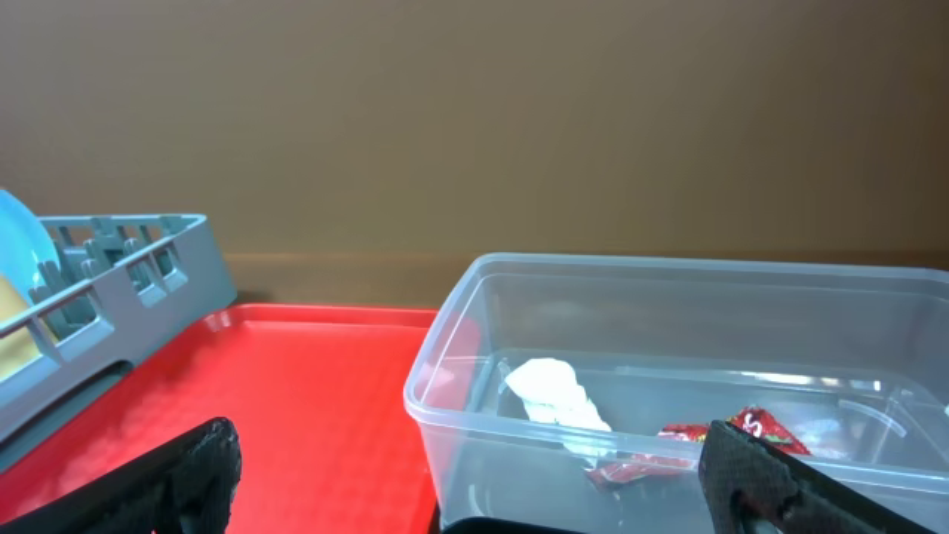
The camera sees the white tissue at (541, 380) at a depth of 337 mm.
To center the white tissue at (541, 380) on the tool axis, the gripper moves 49 mm right and 142 mm down.
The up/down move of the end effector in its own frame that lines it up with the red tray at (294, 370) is 192 mm down.
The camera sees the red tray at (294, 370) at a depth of 429 mm.
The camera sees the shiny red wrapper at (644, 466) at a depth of 209 mm.
